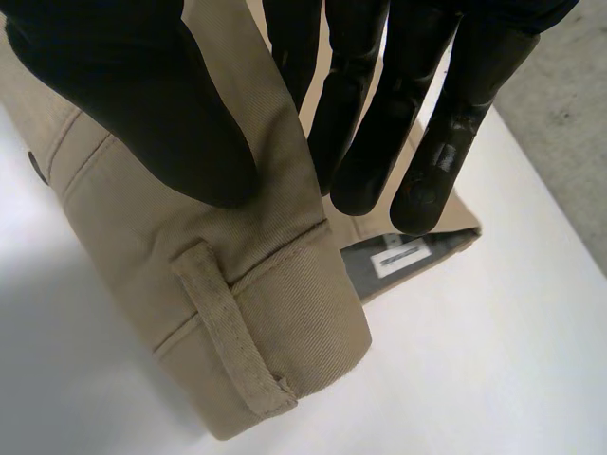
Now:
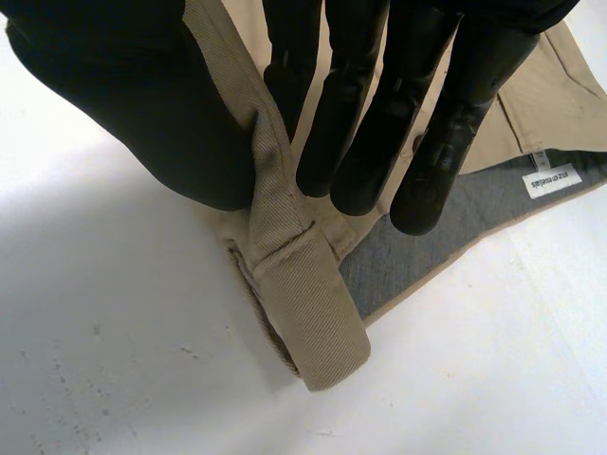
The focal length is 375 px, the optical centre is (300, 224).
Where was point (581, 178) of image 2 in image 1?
[431, 251]
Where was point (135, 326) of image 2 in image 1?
out of view
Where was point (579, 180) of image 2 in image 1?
[429, 253]
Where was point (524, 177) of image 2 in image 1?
[373, 257]
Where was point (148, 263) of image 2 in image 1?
out of view
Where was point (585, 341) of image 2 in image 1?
[431, 415]
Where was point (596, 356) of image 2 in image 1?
[441, 429]
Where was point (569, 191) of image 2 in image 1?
[419, 265]
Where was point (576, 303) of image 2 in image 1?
[423, 377]
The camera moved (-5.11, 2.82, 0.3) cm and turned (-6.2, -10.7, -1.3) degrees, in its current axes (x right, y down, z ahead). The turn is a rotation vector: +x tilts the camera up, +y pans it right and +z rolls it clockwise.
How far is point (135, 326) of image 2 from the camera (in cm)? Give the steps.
Same point in image 1: out of view, so can't triangulate
Estimated depth ≈ 12.9 cm
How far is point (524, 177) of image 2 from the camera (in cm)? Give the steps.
Same point in image 1: (373, 257)
Lens distortion: small
With the camera's turn undone = (373, 257) rotated by (6.2, 10.7, 1.3) degrees = (449, 219)
Shift in x = 449 - 524 = -75 px
Pixels from centre = 449 - 300 = 149 px
Depth = (focal length · move right - pixels from centre · move ahead) / shift = (375 · (-5.11) - 149 · 0.3) / (-75) = (-1916.25 - 44.7) / (-75) = -1960.95 / (-75) = 26.1 cm
